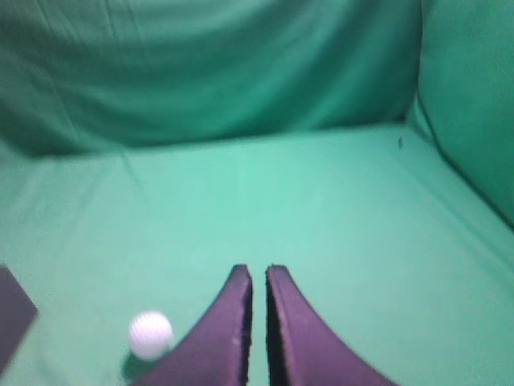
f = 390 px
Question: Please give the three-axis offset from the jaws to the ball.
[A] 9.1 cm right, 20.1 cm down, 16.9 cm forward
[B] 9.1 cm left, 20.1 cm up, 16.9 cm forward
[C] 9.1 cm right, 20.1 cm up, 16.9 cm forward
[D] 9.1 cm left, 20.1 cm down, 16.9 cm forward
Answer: D

